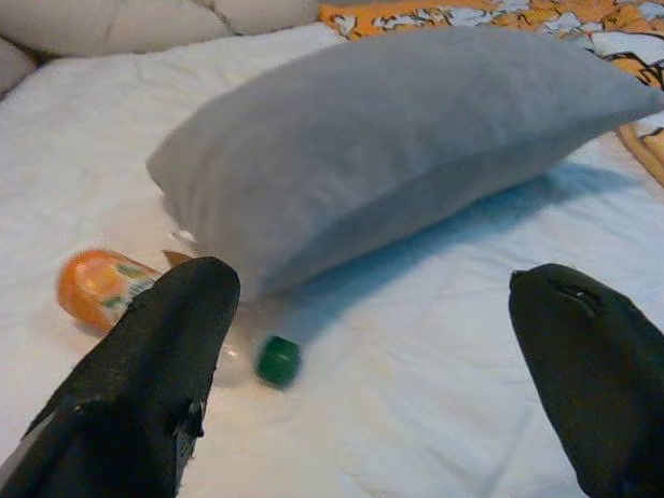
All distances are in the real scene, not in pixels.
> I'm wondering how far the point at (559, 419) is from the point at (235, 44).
approximately 108.4 cm
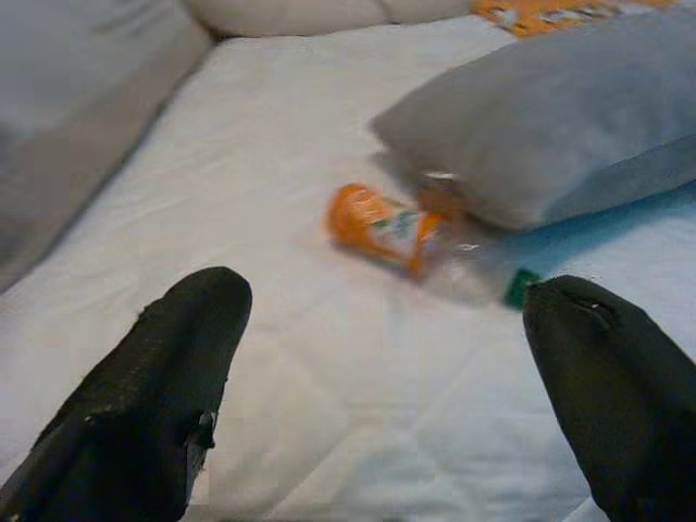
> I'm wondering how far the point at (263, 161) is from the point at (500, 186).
approximately 34.1 cm
